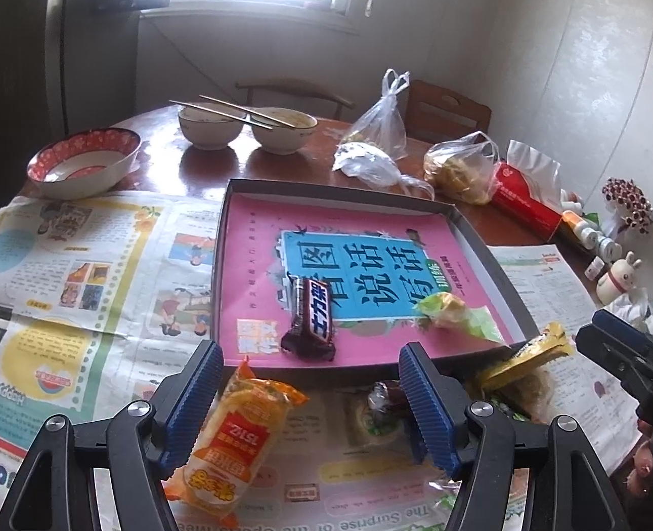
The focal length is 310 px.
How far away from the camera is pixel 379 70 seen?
3.875 ft

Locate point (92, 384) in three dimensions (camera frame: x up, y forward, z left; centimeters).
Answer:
(-8.6, 16.5, 16.5)

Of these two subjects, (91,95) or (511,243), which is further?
(91,95)

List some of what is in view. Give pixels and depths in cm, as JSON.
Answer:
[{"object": "green-wrapped snack", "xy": [454, 315], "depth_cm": 25.8}, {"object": "orange snack pack", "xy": [232, 444], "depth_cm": 14.0}, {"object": "red-rimmed bowl", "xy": [83, 163], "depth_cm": 34.2}, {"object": "shallow dark tray", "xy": [487, 252], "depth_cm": 34.9}, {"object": "yellow pack", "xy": [530, 353], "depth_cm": 22.5}, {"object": "dark chocolate bar", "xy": [310, 320], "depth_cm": 22.6}]

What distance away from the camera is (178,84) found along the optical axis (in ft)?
3.437

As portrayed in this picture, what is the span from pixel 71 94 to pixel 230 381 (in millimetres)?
924

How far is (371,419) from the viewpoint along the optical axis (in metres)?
0.186

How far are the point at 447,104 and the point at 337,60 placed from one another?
0.504m

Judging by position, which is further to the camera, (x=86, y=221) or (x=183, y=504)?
(x=86, y=221)

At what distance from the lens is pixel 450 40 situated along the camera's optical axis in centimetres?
110.3

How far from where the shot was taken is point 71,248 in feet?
0.794

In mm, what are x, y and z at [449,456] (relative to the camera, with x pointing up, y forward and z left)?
(-49, 65, -32)

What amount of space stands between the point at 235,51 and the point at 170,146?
2.926ft

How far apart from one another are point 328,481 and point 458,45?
5.419 feet

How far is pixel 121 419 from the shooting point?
0.063m

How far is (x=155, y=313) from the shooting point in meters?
0.226

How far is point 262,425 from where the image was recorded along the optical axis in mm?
151

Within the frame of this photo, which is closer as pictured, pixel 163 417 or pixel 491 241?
pixel 163 417
